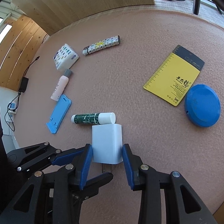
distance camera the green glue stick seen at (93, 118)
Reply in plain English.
The green glue stick seen at (93, 118) sits about 13.9cm away.
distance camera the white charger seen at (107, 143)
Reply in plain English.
The white charger seen at (107, 143) sits about 11.3cm away.
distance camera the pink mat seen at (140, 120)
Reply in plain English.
The pink mat seen at (140, 120) sits about 12.6cm away.
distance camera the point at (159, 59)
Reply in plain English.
The point at (159, 59) sits about 12.9cm away.
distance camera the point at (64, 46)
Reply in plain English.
The point at (64, 46) sits about 20.7cm away.
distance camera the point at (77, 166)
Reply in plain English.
The point at (77, 166) sits about 7.5cm away.
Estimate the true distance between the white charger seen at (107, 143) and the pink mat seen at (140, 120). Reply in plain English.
I get 4.9cm.
